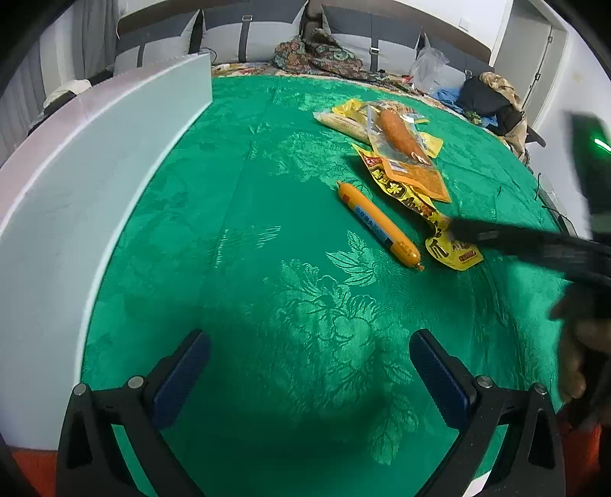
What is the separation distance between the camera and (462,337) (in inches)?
5.68

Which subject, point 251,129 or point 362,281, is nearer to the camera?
point 362,281

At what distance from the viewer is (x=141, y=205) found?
176mm

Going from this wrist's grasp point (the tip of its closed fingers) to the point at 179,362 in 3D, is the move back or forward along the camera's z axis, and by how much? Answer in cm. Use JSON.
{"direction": "back", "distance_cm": 5.3}

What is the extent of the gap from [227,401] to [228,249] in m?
0.102

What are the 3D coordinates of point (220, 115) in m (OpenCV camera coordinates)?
(-0.132, -0.224, 0.287)

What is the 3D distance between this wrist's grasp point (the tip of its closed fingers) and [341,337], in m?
0.024

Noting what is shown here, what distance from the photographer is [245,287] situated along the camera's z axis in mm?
148

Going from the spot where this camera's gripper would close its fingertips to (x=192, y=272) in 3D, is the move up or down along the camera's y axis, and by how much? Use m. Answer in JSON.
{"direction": "up", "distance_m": 0.029}

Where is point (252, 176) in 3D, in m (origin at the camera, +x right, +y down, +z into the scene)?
(-0.053, -0.082, 0.207)

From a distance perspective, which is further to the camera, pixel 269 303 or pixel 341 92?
pixel 341 92

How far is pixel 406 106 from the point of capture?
1.120ft

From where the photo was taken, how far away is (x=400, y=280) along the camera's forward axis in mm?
164

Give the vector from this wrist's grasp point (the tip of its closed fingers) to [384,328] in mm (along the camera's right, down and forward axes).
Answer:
(49, 7, 13)

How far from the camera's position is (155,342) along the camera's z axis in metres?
0.119

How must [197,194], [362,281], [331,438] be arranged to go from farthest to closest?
[197,194] > [362,281] > [331,438]

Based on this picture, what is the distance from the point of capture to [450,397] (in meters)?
0.065

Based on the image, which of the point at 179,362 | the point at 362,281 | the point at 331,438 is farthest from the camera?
the point at 362,281

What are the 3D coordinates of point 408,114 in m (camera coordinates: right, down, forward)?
(0.182, -0.271, 0.339)

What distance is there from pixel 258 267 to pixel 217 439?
11.3 centimetres

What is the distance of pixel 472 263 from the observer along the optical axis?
0.589ft

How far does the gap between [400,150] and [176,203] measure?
252 mm

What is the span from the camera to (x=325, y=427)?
108 mm

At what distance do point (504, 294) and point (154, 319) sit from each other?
29.4cm

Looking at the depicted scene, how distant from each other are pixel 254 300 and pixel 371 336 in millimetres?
77

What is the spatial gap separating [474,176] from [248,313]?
37.1cm

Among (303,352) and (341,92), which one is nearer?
(303,352)
